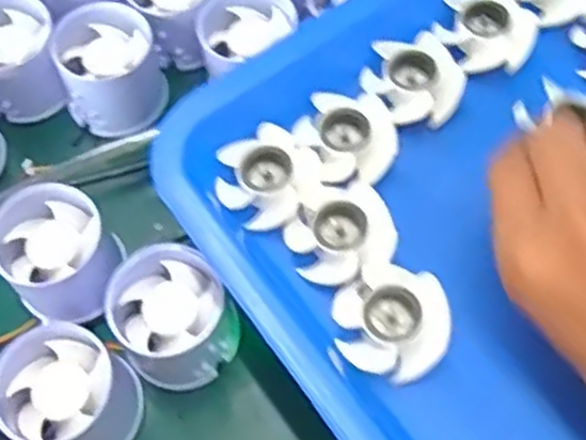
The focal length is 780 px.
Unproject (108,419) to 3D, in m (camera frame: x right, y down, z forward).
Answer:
(-0.087, 0.093, 0.374)

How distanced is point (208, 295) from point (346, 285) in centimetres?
7.6

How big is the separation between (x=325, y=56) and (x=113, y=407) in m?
0.192

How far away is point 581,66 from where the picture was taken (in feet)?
1.185

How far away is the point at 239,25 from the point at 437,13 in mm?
111

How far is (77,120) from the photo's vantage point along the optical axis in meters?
0.436

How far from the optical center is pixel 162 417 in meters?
0.377

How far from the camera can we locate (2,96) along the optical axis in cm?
42.8

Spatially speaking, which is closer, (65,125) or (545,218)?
(545,218)

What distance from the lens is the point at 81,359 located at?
35.2cm

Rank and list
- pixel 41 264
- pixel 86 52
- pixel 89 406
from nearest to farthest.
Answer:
1. pixel 89 406
2. pixel 41 264
3. pixel 86 52

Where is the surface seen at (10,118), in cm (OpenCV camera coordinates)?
(-16.1, -5.8, 44.1)

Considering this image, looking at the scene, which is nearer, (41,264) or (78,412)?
(78,412)

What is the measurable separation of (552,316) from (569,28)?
0.594 ft

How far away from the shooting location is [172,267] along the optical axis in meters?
0.366

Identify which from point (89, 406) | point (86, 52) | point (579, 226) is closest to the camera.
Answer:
point (579, 226)

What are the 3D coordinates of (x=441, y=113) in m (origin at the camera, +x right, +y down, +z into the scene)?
(0.067, -0.048, 0.351)

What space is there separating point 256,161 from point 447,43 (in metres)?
0.106

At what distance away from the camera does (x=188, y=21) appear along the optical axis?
16.44 inches

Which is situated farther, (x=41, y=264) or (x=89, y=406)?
(x=41, y=264)

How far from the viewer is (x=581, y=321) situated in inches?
9.35

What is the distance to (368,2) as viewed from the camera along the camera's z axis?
1.169 feet

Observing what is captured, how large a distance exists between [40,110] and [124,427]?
0.610 ft
